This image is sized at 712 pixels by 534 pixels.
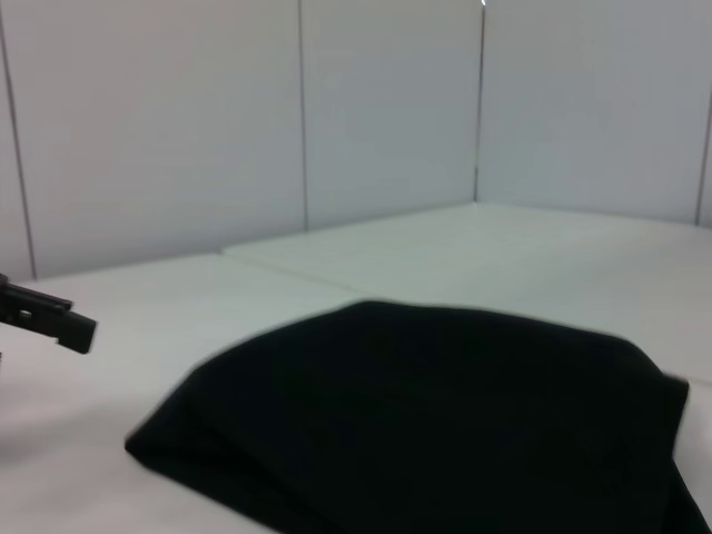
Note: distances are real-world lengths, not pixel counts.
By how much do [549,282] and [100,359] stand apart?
46.0 cm

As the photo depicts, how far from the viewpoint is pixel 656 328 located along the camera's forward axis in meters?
0.577

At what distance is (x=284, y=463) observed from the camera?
1.148 ft

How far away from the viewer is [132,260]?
0.919 m

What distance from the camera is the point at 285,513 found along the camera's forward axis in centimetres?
31.6

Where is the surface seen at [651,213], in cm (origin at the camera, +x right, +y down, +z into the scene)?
(46.0, -8.8, 108.3)

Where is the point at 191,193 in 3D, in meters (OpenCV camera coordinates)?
(-0.241, -0.106, 0.951)

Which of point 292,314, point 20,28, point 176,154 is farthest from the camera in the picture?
point 176,154

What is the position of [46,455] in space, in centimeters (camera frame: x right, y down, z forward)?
(-17.9, 10.6, 38.6)

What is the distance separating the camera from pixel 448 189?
1.265 meters

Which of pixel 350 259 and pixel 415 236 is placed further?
pixel 415 236

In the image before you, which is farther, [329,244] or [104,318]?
[329,244]

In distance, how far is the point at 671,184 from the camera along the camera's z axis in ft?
3.450

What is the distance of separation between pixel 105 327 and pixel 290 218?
19.18 inches

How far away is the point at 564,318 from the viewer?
0.605 meters

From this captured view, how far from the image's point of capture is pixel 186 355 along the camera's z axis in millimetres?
535

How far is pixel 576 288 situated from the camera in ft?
2.324

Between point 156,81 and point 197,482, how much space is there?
0.671m

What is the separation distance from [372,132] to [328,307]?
21.32 inches

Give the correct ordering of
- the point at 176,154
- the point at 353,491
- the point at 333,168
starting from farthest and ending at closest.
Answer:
1. the point at 333,168
2. the point at 176,154
3. the point at 353,491

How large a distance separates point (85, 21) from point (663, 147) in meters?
0.836

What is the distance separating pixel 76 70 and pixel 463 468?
28.03 inches

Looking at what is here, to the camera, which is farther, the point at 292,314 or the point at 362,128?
the point at 362,128
